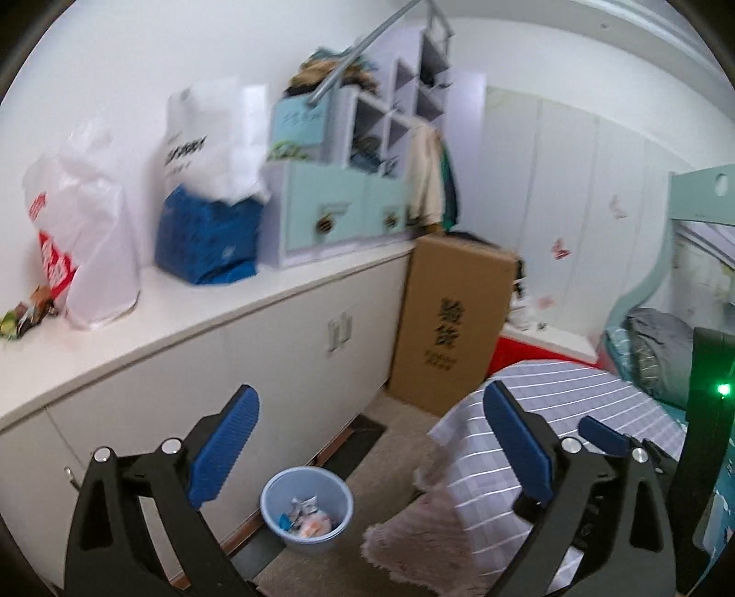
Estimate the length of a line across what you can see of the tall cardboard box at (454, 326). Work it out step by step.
True size ~ 45.8 cm
Endpoints: (399, 316), (499, 335)
Size in pixels = sqrt((499 - 399)**2 + (335 - 316)**2) = 102 px
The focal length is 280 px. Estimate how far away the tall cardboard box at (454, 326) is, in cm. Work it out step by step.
Distance from the camera = focal length * true size / size in pixels = 280 * 45.8 / 102 = 125.7 cm
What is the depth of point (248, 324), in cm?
53.0
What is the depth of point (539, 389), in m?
0.457
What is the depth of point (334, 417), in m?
1.022
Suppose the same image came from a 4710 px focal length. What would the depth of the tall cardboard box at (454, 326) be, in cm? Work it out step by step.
Distance from the camera = focal length * true size / size in pixels = 4710 * 45.8 / 102 = 2114.9 cm
